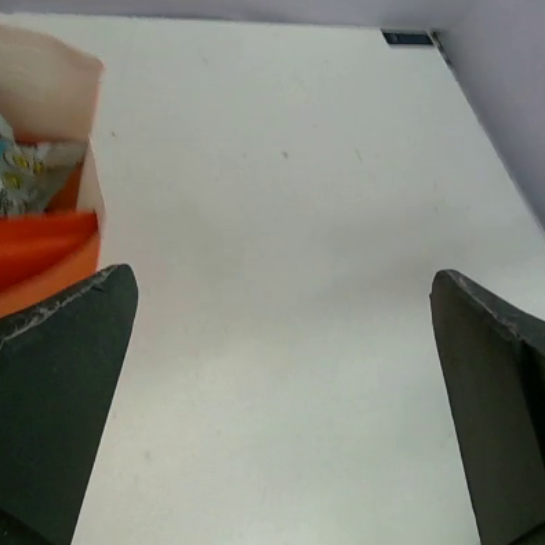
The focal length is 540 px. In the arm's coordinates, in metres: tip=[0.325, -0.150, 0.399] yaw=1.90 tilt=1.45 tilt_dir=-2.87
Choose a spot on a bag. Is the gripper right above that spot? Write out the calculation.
Bag: at (39, 82)
Going straight down, the gripper lands at: (86, 458)
Gap right in the picture ≈ -0.093 m
Gap up in the picture ≈ 0.165 m
Picture right, in the arm's axes = (cos(yaw), sin(yaw)) = (cos(1.90), sin(1.90)) = (-0.323, 0.946)
Picture up, in the arm's axes = (-sin(yaw), cos(yaw)) = (-0.946, -0.323)
Move = gap right · picture right + gap up · picture up = -0.093 · (-0.323, 0.946) + 0.165 · (-0.946, -0.323) = (-0.126, -0.141) m
New position = tip + move = (0.325, -0.150) + (-0.126, -0.141) = (0.199, -0.291) m
Length of the move = √((-0.126)² + (-0.141)²) = 0.189 m
Lined up (within 0.02 m)? 0.189 ≥ 0.02, so no
